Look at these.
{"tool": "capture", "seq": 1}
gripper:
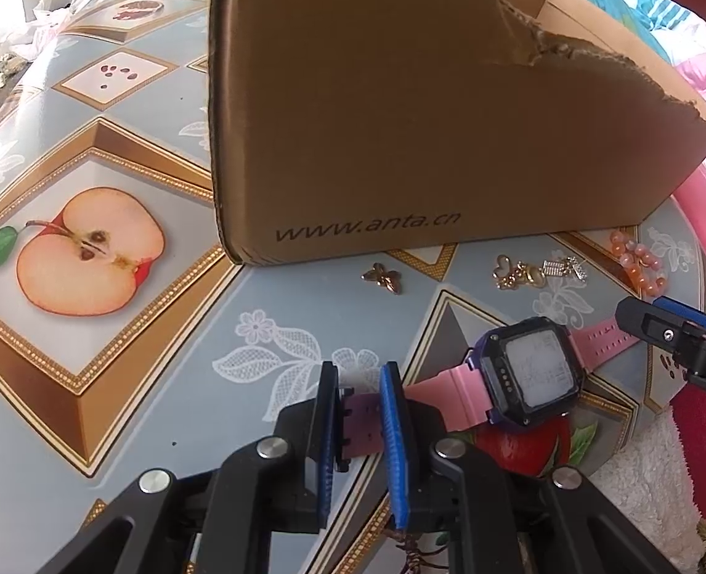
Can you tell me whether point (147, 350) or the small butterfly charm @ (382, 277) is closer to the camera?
That's point (147, 350).
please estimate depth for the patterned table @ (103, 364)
Roughly 11.0 cm from the viewpoint.
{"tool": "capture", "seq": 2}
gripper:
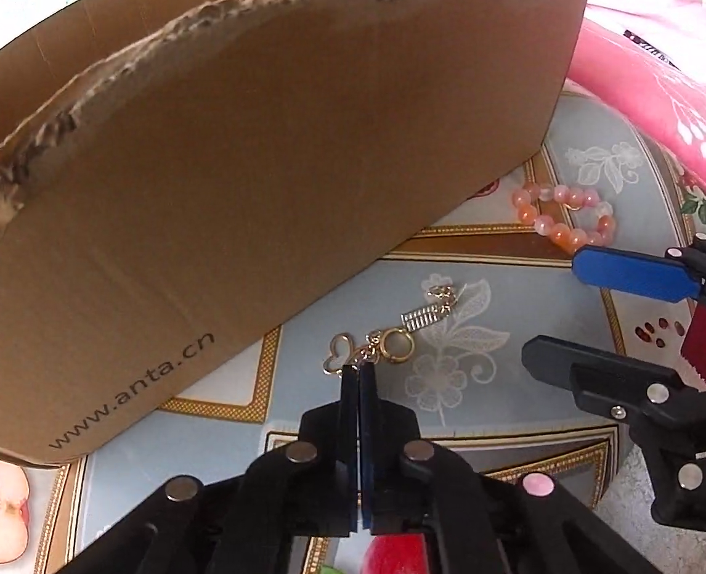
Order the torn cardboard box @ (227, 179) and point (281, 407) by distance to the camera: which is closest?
Pretty sure it's the torn cardboard box @ (227, 179).
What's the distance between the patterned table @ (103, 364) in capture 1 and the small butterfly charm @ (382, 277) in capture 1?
Just about 11.4 cm.
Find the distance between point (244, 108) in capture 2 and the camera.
6.6 cm or so.
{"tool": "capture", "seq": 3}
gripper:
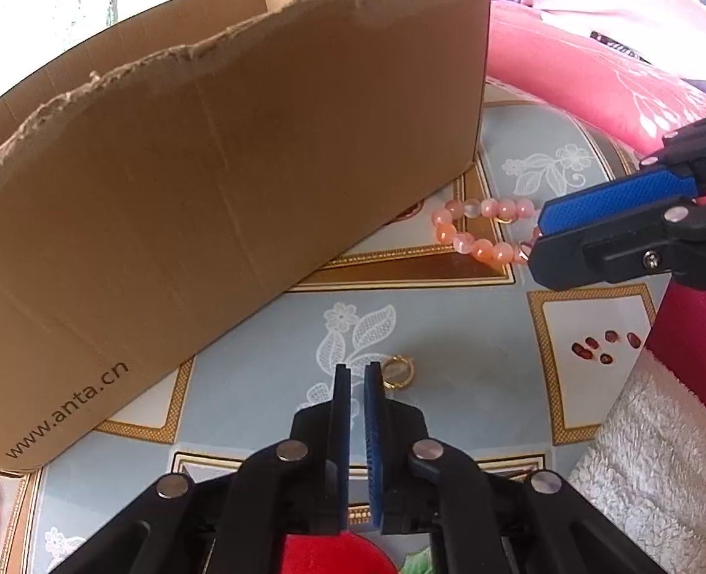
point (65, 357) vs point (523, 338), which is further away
Point (523, 338).
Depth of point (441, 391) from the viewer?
I'd say 12.6 cm.
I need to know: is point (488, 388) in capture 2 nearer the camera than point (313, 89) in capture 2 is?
no
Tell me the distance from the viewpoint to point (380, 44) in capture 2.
About 7.4 cm.
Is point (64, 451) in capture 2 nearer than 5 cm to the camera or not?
no
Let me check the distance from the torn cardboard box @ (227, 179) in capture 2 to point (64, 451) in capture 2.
I'd say 11.3 cm.
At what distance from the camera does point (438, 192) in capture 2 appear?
About 14.6 cm from the camera.
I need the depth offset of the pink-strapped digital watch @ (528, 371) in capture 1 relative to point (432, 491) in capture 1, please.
The pink-strapped digital watch @ (528, 371) in capture 1 sits 6.0 cm further back.
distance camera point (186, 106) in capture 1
It's roughly 18.5 cm from the lens.
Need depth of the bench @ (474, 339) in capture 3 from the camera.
Looks like 13.8 cm.
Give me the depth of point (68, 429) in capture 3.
About 11.3 cm from the camera.
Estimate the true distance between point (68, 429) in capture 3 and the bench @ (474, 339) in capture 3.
Best guess: 16.7 cm.
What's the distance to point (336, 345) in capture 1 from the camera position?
Estimated at 13.7 cm.
